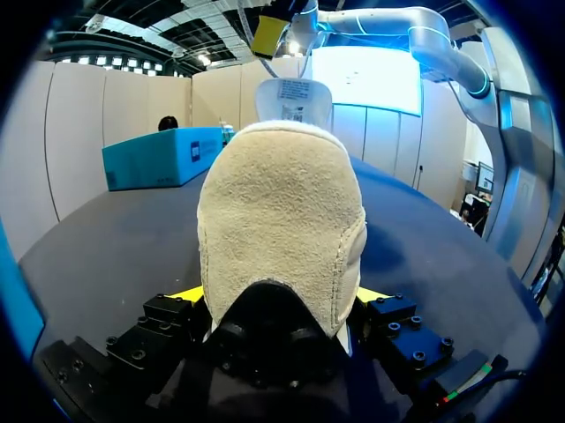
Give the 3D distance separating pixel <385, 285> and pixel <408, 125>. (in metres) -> 2.43
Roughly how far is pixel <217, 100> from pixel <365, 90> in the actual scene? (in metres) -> 1.97
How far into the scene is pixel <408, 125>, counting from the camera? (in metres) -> 1.69
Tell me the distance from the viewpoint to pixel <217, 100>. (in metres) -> 2.18
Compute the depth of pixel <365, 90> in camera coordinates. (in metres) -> 1.26
